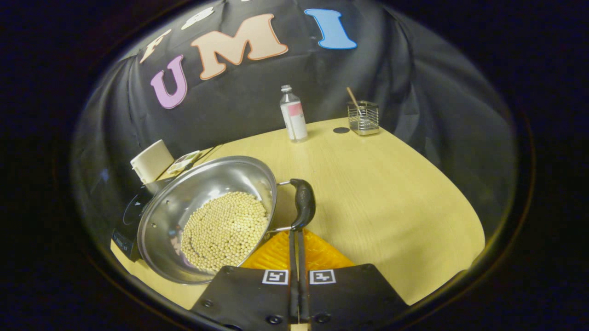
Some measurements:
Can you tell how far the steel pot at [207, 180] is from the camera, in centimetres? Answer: 27.3 centimetres.
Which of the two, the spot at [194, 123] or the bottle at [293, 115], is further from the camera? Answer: The spot at [194, 123], it's more distant.
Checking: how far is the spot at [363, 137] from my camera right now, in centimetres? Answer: Roughly 39.2 centimetres from the viewpoint.
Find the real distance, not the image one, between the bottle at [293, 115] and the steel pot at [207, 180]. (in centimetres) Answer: Estimated: 29.1 centimetres.
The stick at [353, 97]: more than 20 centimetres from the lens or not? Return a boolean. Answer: True
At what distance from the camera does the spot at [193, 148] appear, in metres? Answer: Depth: 0.638 metres.
